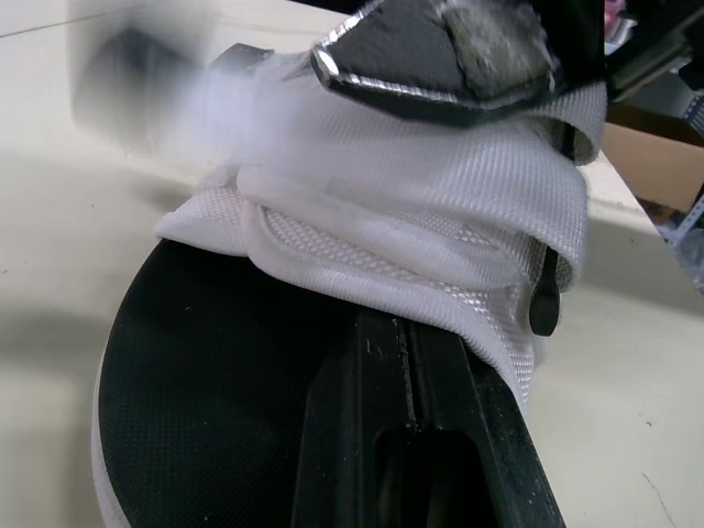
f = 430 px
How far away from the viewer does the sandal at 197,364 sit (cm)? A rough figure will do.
about 9 cm
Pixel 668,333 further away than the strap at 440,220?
yes
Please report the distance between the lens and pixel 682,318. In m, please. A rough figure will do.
about 0.18 m
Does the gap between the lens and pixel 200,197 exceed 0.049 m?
yes
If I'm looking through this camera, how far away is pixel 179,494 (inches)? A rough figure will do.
about 3 in
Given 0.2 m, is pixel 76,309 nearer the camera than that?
yes
